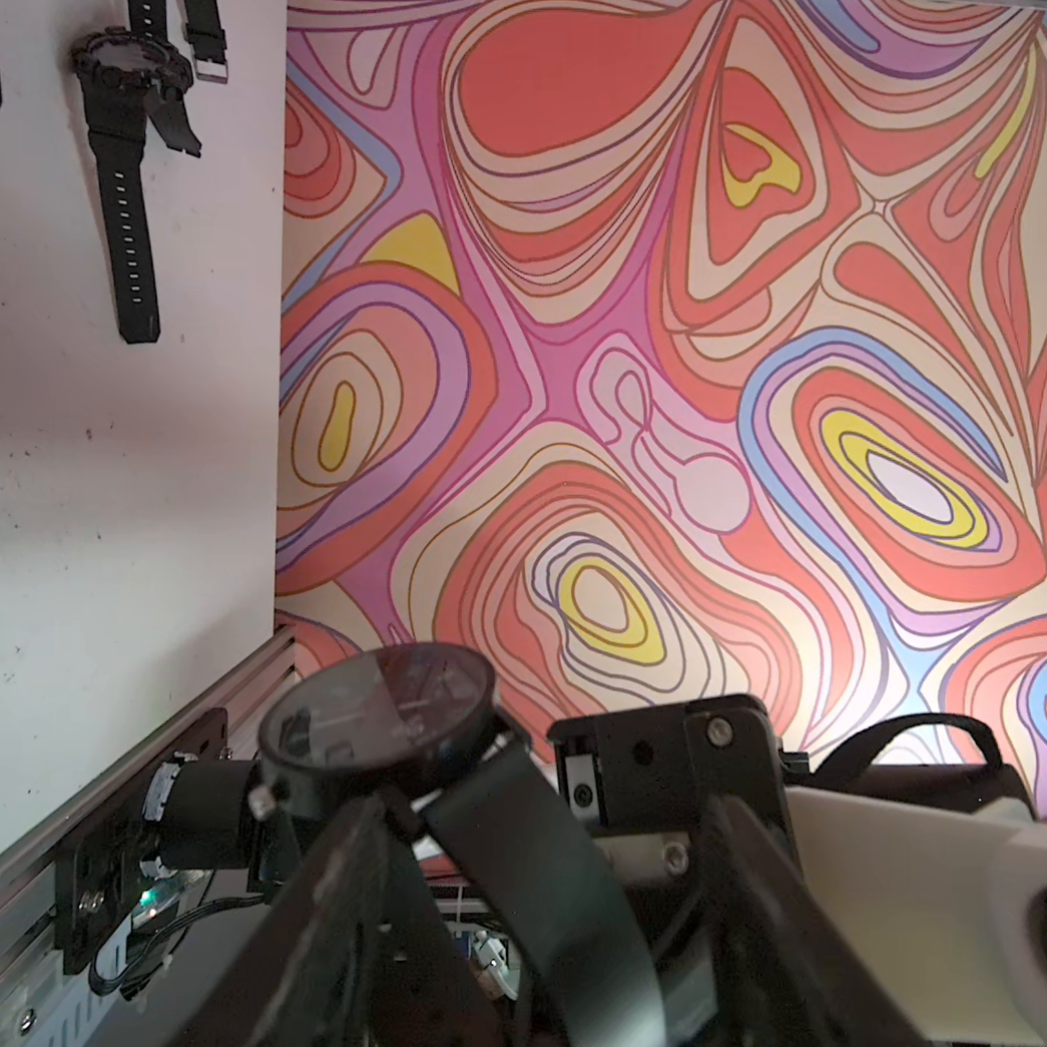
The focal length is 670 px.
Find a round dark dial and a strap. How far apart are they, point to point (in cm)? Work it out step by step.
Round dark dial: at (382, 723), depth ≈ 10.5 cm
Strap: at (530, 890), depth ≈ 9.3 cm
Offset in the image plane ≈ 2.9 cm
Depth offset = 10.5 - 9.3 = 1.2 cm
Total distance = √(offset in the image plane² + depth offset²) = √(2.9² + 1.2²) = 3.1 cm
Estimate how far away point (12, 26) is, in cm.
30.3
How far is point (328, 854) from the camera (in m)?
0.082
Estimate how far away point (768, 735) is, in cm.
18.0
